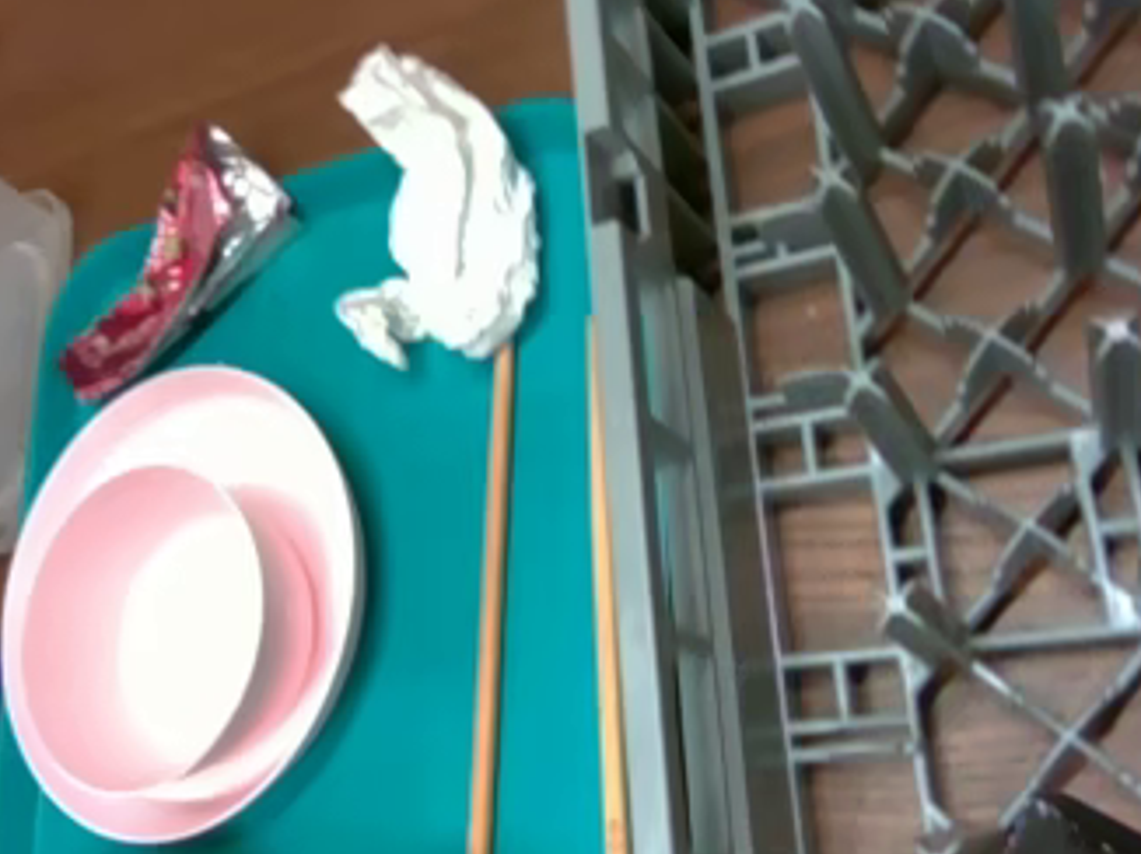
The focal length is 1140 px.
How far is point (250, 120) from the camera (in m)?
0.533
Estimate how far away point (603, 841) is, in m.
0.352
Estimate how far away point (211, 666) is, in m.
0.435
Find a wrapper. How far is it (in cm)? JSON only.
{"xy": [180, 253], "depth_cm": 50.1}
